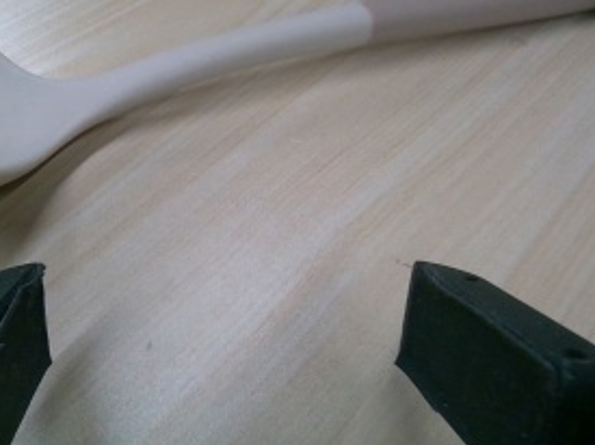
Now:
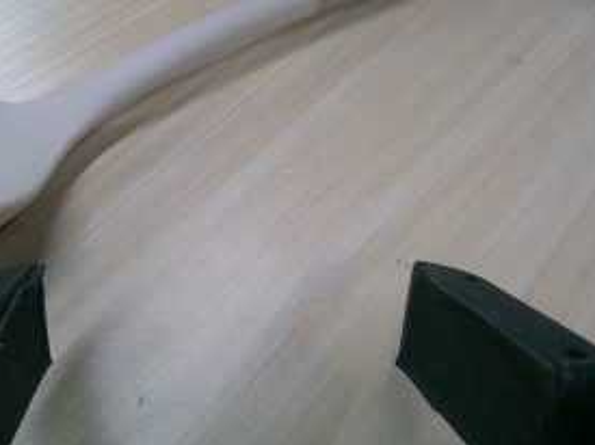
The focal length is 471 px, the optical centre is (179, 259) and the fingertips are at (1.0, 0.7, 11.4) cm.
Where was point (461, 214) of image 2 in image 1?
[458, 188]
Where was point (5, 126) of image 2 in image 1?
[24, 96]
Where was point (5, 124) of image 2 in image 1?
[24, 93]
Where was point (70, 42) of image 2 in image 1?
[87, 20]
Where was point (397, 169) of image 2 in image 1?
[398, 143]
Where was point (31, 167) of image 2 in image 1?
[37, 139]
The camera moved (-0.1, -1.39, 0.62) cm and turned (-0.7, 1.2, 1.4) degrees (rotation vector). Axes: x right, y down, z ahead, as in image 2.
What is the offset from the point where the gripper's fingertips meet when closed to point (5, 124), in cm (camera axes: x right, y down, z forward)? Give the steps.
In image 1: (24, 93)
Lens distortion: small
With the camera's turn undone = (24, 93) rotated by (0.7, -1.2, -1.4) degrees = (8, 89)
Disparity in y = 89 - 124 = -35 px
Pixels from centre = 89 - 259 = -170 px
Depth = (focal length * move down - pixels from centre * move ahead) / disparity = (471 * (-1.39) - (-170) * 0.62) / (-35) = (-654.69 - (-105.4)) / (-35) = -549.29 / (-35) = 15.7 cm
Right of the camera = (x - centre x) * depth / focal length = (5 - 179) * 15.7 / 471 = -5.8 cm
Down from the camera = (y - centre y) * depth / focal length = (124 - 259) * 15.7 / 471 = -4.5 cm
From the fingertips = (right, down, depth) - fingertips = (-5.8, -4.5, 15.7) - (1.0, 0.7, 11.4) = (-6.8, -5.2, 4.3) cm
If I closed now, would that point be between the fingertips? no
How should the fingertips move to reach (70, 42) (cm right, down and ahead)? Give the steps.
In image 1: (87, 20)
Lens distortion: small
With the camera's turn undone = (87, 20) rotated by (0.7, -1.2, -1.4) degrees = (70, 14)
Disparity in y = 14 - 42 = -28 px
Pixels from centre = 14 - 259 = -245 px
Depth = (focal length * move down - pixels from centre * move ahead) / disparity = (471 * (-1.39) - (-245) * 0.62) / (-28) = (-654.69 - (-151.9)) / (-28) = -502.79 / (-28) = 18.0 cm
Right of the camera = (x - centre x) * depth / focal length = (70 - 179) * 18.0 / 471 = -4.2 cm
Down from the camera = (y - centre y) * depth / focal length = (42 - 259) * 18.0 / 471 = -8.3 cm
From the fingertips = (right, down, depth) - fingertips = (-4.2, -8.3, 18.0) - (1.0, 0.7, 11.4) = (-5.2, -9.0, 6.6) cm
If I closed now, would that point be between the fingertips? no
